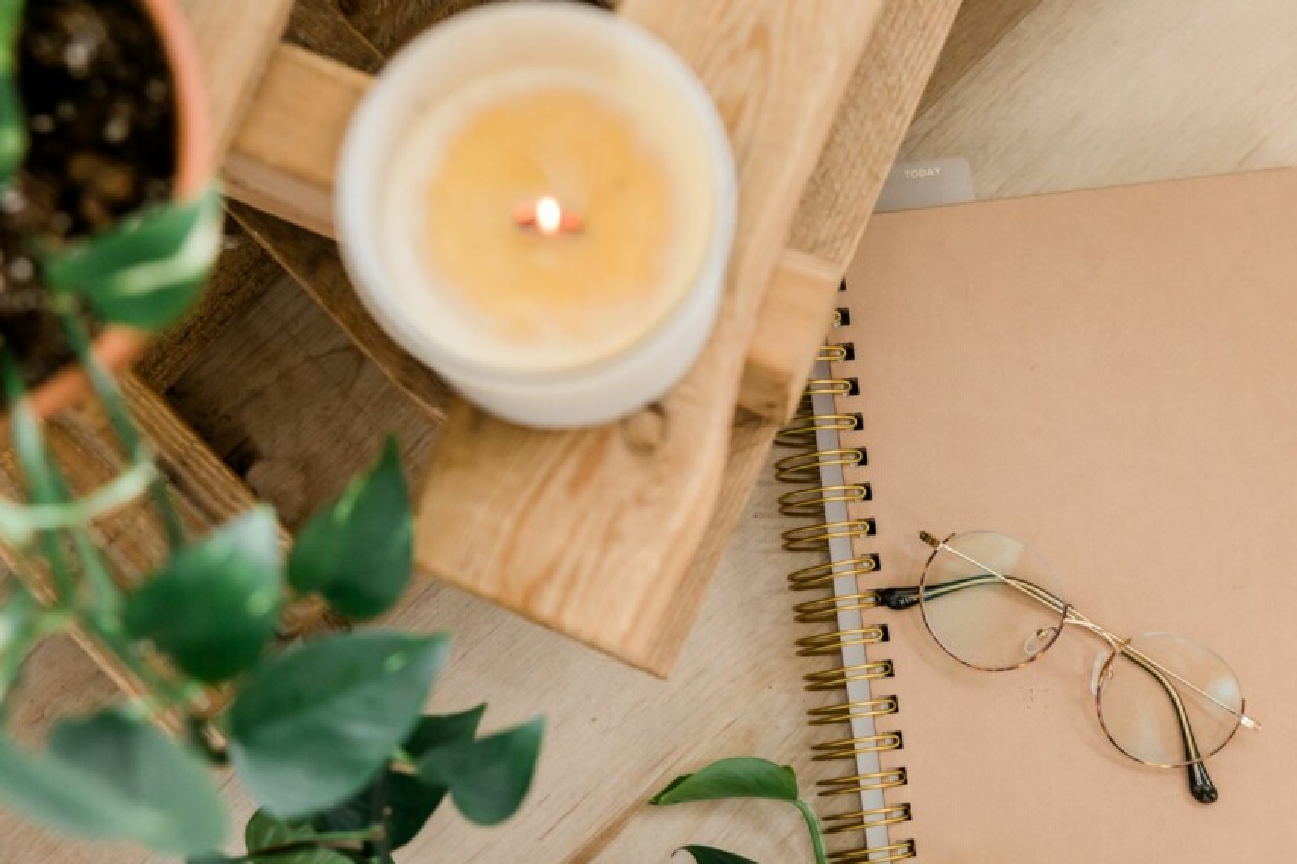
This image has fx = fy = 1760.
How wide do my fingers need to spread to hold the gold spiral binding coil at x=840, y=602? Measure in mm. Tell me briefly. I'd estimate 30 millimetres.
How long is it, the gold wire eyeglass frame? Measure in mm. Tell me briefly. I'd put the gold wire eyeglass frame at 137 millimetres.
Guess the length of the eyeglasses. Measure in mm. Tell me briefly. Maybe 131 millimetres.
